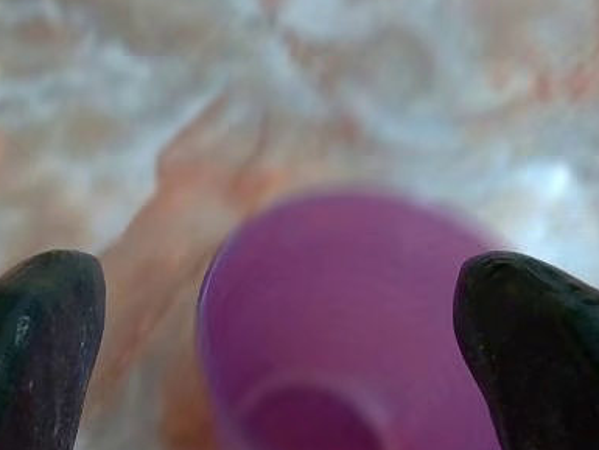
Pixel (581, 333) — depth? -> 7.5 cm
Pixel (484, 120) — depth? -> 31.0 cm
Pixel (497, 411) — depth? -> 9.4 cm
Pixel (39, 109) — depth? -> 27.3 cm
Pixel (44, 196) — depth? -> 24.2 cm
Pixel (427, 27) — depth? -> 35.5 cm
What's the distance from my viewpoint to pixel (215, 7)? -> 34.2 cm
